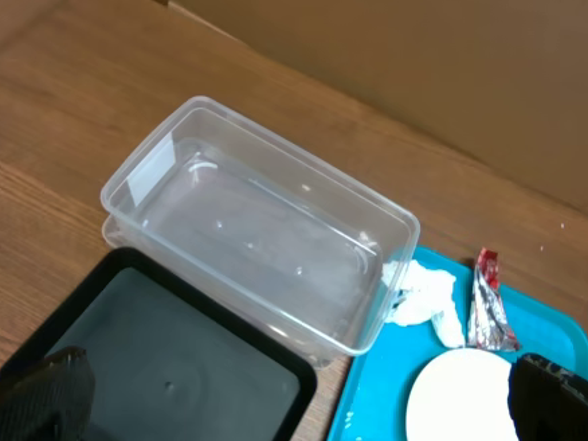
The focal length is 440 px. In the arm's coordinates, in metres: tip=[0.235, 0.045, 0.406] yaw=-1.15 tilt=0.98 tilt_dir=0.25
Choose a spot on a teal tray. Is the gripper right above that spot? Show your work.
Teal tray: pixel (365, 434)
Where the gripper would land: (202, 436)
Gap right in the image ~ 0.177 m
Gap up in the image ~ 0.005 m
Image right, in the arm's axes = (cos(yaw), sin(yaw)) = (cos(-1.15), sin(-1.15)) = (0.408, -0.913)
Image up, in the arm's axes = (-sin(yaw), cos(yaw)) = (0.913, 0.408)
Move = gap right * image right + gap up * image up = 0.177 * (0.408, -0.913) + 0.005 * (0.913, 0.408) = (0.077, -0.160) m
Target = tip + move = (0.235, 0.045) + (0.077, -0.160) = (0.312, -0.115) m
Distance to move = sqrt(0.077**2 + (-0.160)**2) = 0.178 m
Lined up (within 0.02 m)? 0.178 >= 0.02, so no
